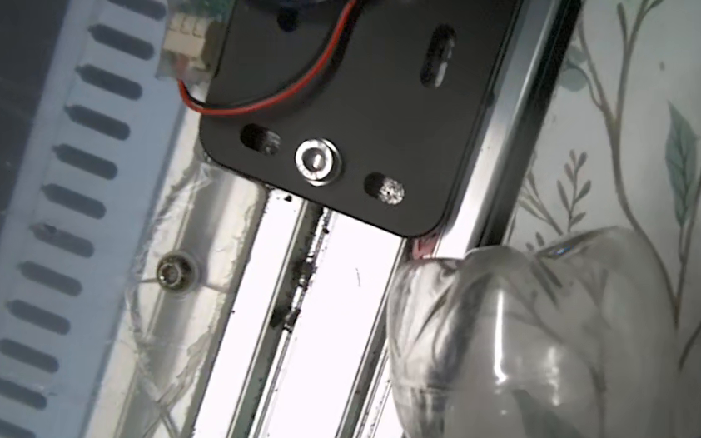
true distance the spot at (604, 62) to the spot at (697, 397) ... 91 millimetres
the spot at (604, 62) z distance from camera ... 146 millimetres
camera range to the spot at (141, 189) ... 176 millimetres
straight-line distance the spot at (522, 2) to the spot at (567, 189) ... 49 millimetres
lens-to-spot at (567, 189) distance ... 147 millimetres
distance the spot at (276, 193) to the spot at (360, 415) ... 64 millimetres
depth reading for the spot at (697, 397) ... 135 millimetres
